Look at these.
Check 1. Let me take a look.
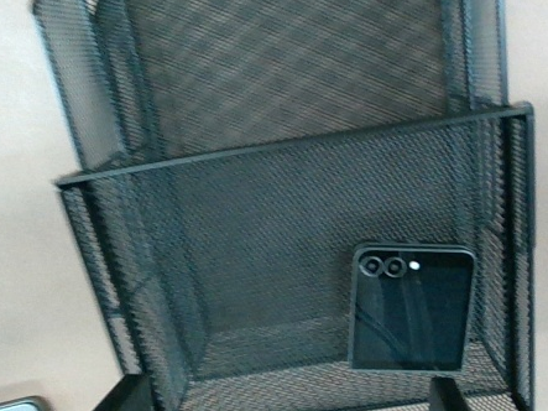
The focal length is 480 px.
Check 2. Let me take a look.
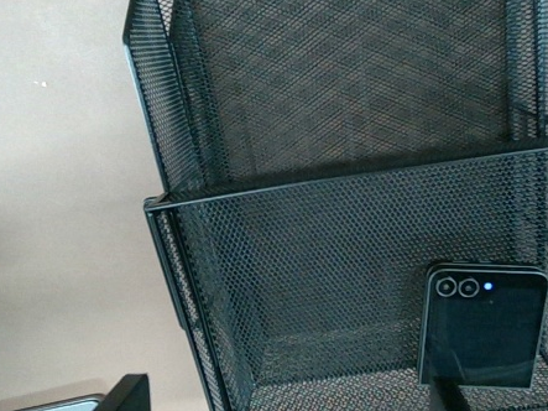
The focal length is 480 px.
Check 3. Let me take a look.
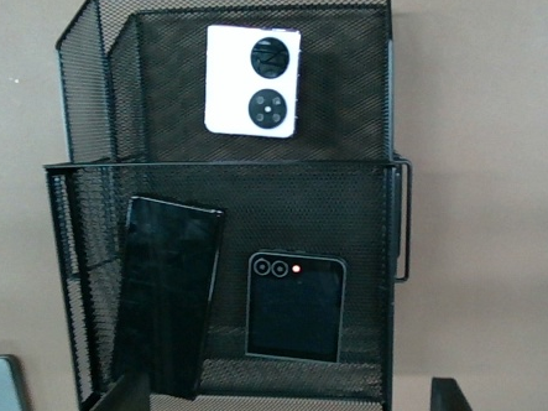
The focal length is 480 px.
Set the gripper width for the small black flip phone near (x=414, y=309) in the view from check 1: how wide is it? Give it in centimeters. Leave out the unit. 7.1
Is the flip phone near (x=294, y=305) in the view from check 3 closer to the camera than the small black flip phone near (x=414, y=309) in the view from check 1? no
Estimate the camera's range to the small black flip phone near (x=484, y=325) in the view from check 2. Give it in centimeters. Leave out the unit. 29.0
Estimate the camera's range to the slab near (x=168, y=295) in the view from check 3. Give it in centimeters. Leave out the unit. 37.1
